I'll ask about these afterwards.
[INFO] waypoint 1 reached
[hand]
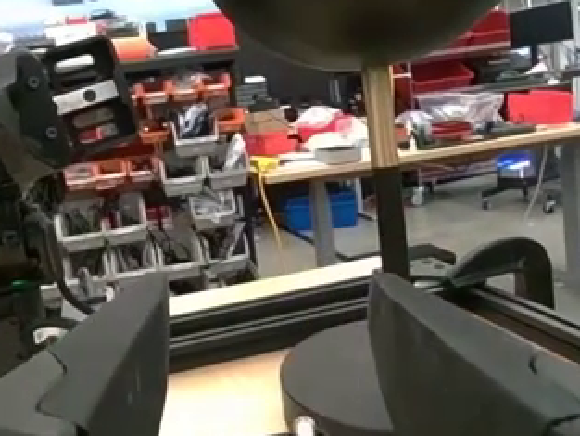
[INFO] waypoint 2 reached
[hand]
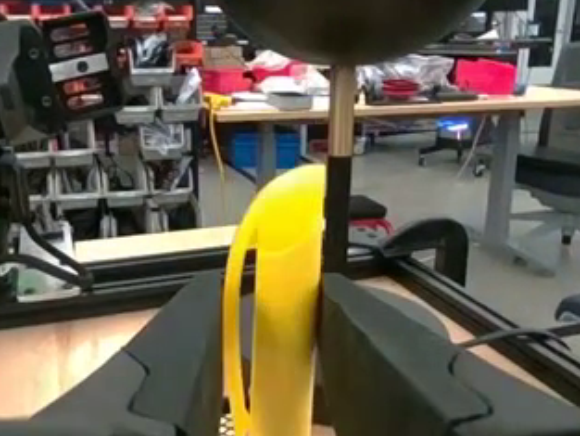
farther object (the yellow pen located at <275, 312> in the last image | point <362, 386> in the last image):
The yellow pen located at <275, 312> in the last image.
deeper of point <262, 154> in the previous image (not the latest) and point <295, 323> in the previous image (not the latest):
Point <262, 154> in the previous image (not the latest).
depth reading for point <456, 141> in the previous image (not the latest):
8.0 ft.
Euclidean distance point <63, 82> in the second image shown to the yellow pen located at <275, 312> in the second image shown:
0.8 ft.
